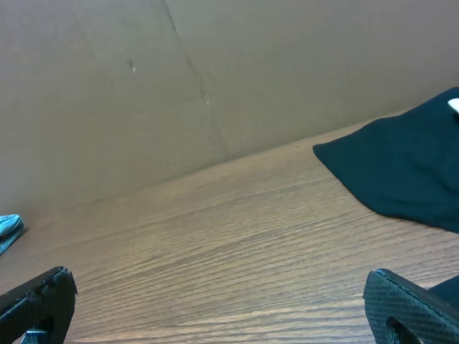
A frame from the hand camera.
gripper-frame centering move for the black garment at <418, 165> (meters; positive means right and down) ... (0.254, 0.088)
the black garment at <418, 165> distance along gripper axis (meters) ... 0.293
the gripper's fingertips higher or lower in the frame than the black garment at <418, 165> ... lower
